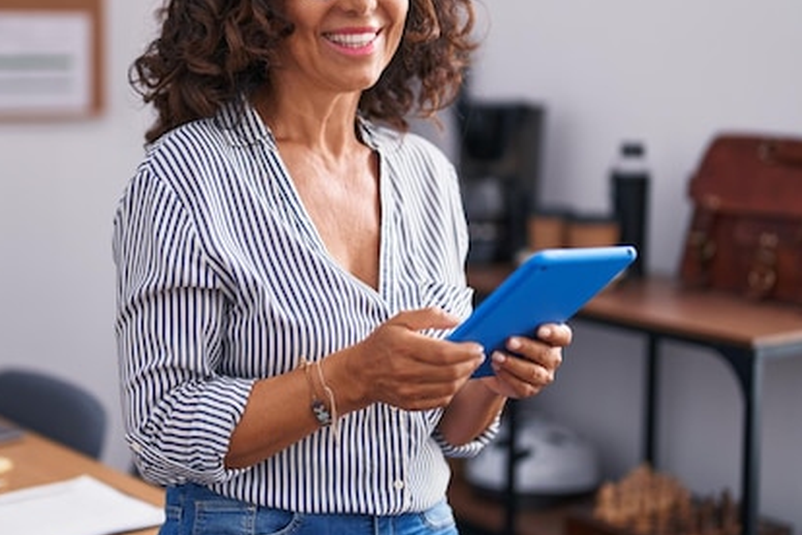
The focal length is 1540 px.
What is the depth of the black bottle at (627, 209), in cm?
379.5
